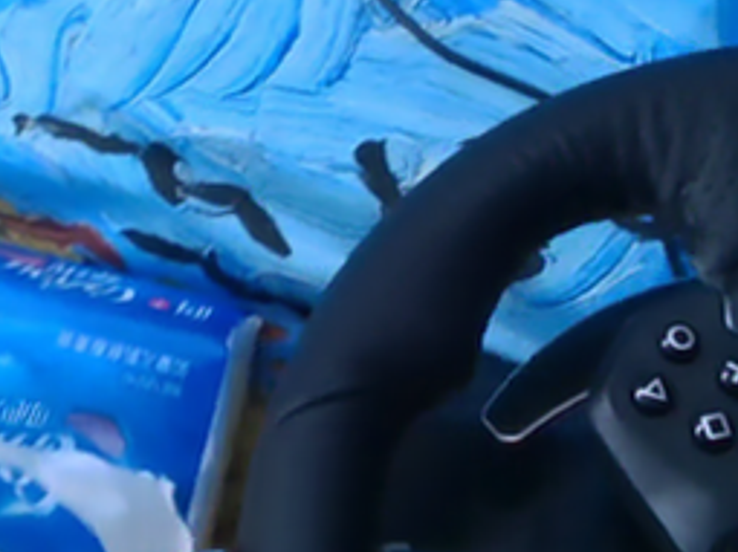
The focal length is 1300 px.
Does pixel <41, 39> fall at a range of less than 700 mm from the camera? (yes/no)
Yes
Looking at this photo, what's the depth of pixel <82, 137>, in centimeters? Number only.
41.2
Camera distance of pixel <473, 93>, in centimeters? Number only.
39.3
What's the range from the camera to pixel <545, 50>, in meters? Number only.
0.387
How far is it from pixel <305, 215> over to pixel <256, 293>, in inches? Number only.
1.2
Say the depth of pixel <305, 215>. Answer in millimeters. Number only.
409
